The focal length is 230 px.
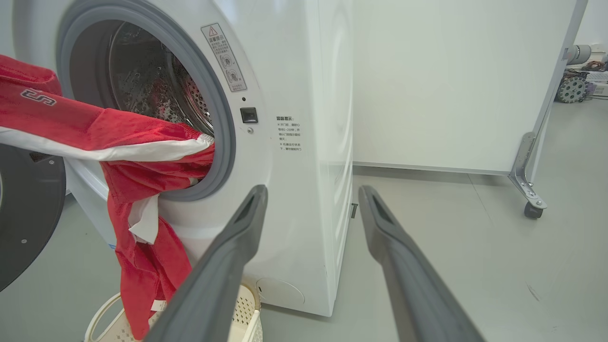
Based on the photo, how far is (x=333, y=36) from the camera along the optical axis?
0.344 metres

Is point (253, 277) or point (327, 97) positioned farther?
point (253, 277)

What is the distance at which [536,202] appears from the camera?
0.692 m

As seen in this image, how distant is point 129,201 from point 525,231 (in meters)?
1.011

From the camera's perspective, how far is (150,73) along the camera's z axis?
2.089ft

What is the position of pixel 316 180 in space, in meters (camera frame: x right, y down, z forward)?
(0.020, -0.009, 0.317)

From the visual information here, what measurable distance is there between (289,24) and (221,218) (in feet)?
1.087

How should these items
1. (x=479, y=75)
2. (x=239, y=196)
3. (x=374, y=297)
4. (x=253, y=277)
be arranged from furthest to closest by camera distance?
(x=479, y=75), (x=374, y=297), (x=253, y=277), (x=239, y=196)

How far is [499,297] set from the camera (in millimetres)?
520

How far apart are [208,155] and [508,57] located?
2.882 ft

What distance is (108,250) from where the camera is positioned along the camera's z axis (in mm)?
770

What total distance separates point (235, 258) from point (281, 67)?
23.8cm

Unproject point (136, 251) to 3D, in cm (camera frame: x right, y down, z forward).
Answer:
(-30.3, 12.0, 42.0)

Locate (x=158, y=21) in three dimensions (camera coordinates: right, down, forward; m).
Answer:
(-0.174, -0.202, 0.278)

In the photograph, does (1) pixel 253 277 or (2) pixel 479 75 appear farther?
(2) pixel 479 75

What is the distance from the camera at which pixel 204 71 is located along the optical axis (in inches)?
11.69

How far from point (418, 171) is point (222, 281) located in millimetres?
1102

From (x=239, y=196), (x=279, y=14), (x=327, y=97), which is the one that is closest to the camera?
(x=279, y=14)

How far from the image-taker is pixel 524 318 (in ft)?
1.553

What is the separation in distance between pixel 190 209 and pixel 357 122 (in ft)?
2.202

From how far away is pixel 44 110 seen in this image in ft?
0.742

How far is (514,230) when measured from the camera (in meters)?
0.684

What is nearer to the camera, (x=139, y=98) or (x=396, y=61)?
(x=139, y=98)
